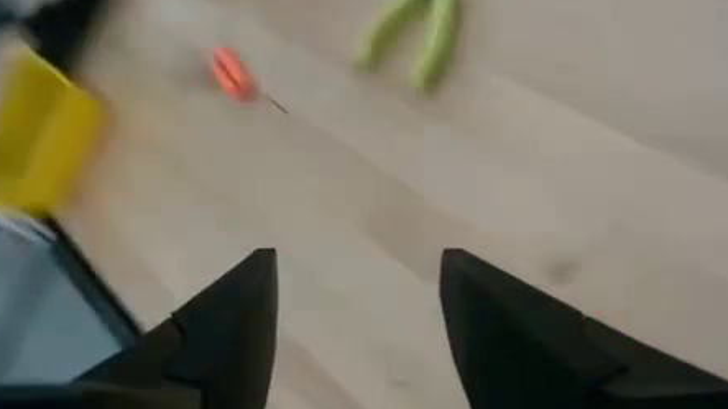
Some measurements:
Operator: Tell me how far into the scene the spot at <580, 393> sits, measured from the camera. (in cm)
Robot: 6.5 cm
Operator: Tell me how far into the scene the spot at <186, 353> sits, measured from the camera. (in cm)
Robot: 6.3 cm
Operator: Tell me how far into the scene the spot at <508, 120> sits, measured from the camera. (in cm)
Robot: 35.6 cm
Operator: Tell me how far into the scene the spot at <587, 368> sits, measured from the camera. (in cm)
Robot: 6.5 cm
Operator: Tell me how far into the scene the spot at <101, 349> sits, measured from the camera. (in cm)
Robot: 48.2 cm
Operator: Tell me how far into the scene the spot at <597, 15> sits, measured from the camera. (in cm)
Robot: 34.3 cm
